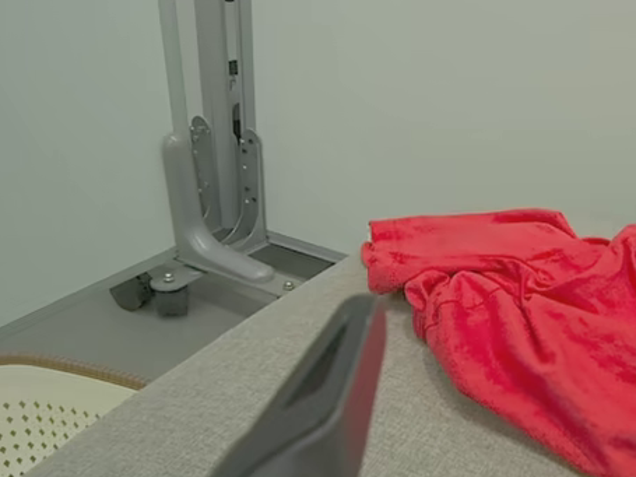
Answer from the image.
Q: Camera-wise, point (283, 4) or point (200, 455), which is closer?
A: Point (200, 455) sits closer.
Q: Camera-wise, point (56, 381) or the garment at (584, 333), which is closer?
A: The garment at (584, 333) sits closer.
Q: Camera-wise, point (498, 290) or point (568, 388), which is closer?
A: Point (568, 388) sits closer.
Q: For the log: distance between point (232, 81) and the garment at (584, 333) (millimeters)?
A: 863mm or so.
